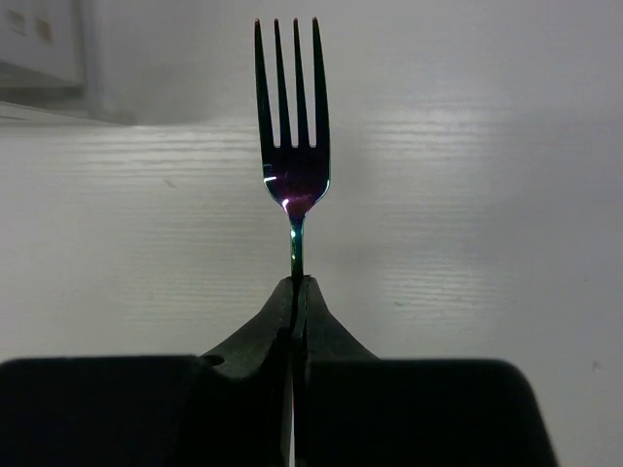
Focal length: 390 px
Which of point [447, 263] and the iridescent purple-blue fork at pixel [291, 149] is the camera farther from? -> Point [447, 263] sits farther back.
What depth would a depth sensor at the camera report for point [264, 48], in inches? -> It's about 7.7 in away.
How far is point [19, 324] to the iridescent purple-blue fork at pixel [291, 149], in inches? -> It's about 8.6 in.
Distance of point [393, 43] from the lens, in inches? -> Approximately 7.5 in.
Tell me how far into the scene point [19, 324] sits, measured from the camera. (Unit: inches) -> It's about 9.3 in away.
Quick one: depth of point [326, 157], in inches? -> Looks like 5.4 in.
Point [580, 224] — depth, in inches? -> It's 7.9 in away.
